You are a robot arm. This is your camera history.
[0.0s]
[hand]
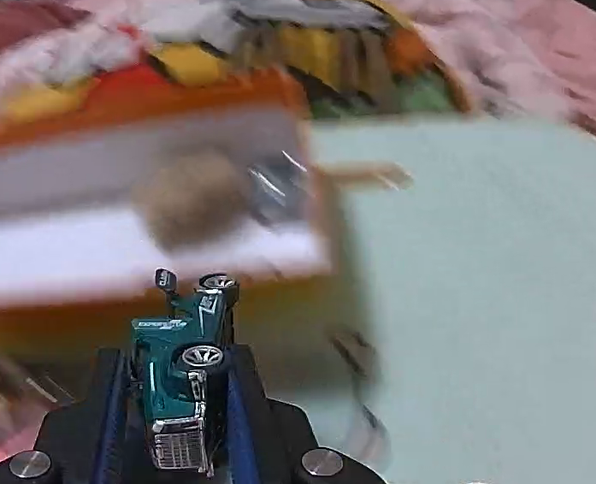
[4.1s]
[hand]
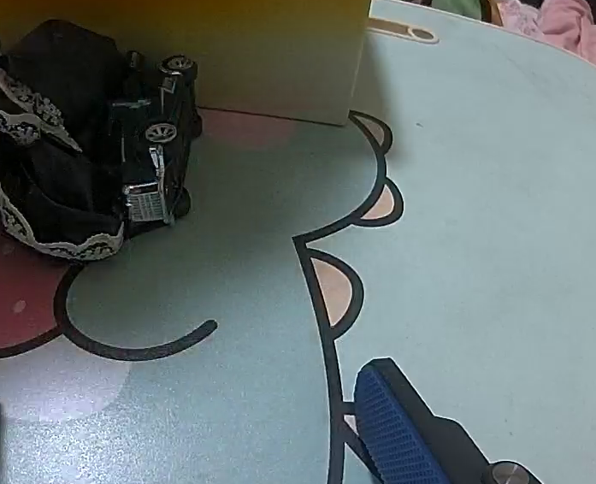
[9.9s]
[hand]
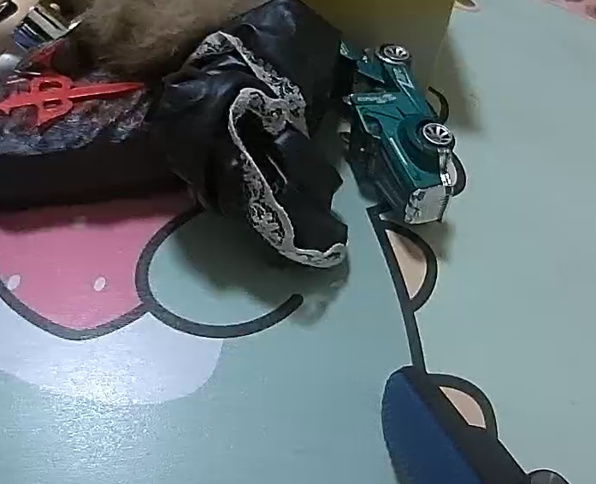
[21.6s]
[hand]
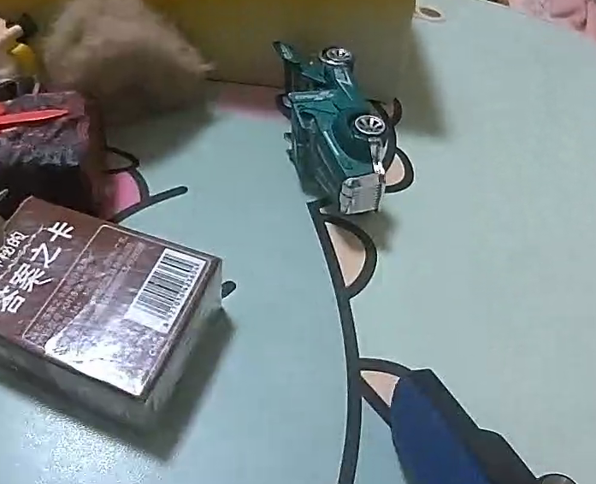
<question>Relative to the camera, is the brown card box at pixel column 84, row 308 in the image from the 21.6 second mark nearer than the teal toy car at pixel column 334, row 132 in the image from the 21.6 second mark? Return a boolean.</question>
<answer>True</answer>
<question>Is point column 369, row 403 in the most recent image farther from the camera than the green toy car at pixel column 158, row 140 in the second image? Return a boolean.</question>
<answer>False</answer>
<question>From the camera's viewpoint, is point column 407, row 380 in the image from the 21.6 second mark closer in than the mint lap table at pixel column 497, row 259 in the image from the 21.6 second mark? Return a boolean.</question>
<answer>True</answer>
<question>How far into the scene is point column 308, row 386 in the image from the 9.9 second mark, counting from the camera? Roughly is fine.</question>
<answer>Around 5 in.</answer>
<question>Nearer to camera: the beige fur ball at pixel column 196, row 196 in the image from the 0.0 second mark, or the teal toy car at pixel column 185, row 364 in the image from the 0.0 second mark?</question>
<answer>The teal toy car.</answer>
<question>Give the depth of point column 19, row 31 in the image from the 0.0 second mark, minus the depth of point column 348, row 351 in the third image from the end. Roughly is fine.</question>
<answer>29 in.</answer>
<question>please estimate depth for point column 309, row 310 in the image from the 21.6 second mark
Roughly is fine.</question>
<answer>Around 5 in.</answer>
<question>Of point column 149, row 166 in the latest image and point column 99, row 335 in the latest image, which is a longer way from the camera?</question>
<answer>Point column 149, row 166 in the latest image.</answer>
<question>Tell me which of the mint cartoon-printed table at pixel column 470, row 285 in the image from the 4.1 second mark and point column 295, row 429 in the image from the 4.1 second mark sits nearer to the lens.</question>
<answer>Point column 295, row 429 in the image from the 4.1 second mark.</answer>
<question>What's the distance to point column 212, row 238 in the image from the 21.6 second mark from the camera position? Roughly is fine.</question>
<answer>Around 6 in.</answer>
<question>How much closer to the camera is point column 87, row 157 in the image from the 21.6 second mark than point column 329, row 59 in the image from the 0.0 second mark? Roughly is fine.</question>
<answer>9 in.</answer>
